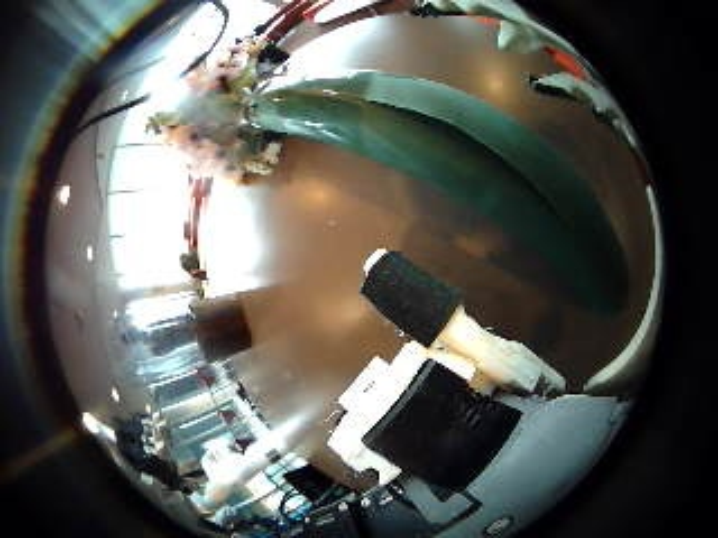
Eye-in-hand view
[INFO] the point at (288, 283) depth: 0.163 m.
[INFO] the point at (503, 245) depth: 0.062 m.
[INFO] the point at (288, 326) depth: 0.175 m.
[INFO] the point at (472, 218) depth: 0.070 m.
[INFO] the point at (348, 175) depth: 0.107 m.
